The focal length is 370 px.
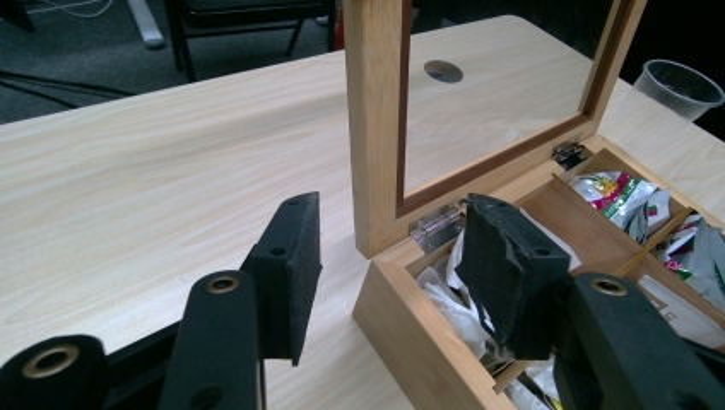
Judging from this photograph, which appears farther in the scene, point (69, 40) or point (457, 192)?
point (69, 40)

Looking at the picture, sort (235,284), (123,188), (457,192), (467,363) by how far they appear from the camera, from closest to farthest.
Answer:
1. (235,284)
2. (467,363)
3. (457,192)
4. (123,188)

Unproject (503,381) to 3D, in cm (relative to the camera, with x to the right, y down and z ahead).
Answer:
(6.2, 7.8, 16.2)

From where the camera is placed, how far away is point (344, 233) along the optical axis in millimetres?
286

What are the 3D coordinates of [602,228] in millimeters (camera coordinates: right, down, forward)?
(154, 15, 236)

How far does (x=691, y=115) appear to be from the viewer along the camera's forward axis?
33.3 centimetres

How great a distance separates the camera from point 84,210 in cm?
26.3

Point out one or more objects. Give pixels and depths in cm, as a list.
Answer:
- lid post (377, 128): 15.2 cm

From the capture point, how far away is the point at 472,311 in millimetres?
179

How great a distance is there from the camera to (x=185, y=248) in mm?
257

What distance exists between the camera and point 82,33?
141.3cm

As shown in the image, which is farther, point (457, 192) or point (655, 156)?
point (655, 156)

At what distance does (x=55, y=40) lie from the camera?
1363 mm

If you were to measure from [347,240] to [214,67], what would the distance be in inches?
53.59

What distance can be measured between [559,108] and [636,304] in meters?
0.228

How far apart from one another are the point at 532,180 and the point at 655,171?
0.253 metres

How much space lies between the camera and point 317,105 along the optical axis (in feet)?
1.242

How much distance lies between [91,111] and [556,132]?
381 millimetres
